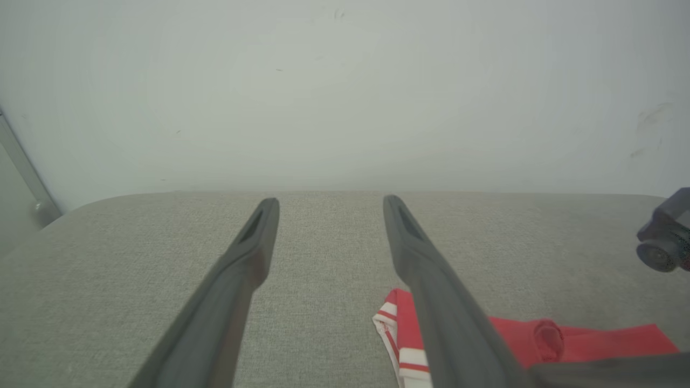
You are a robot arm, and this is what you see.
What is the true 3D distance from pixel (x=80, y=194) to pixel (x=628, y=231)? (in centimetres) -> 104.0 centimetres.
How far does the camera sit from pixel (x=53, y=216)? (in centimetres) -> 59.5 centimetres.
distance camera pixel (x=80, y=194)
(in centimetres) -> 59.3 centimetres.
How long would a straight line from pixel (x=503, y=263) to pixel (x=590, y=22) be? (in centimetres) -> 52.6 centimetres.
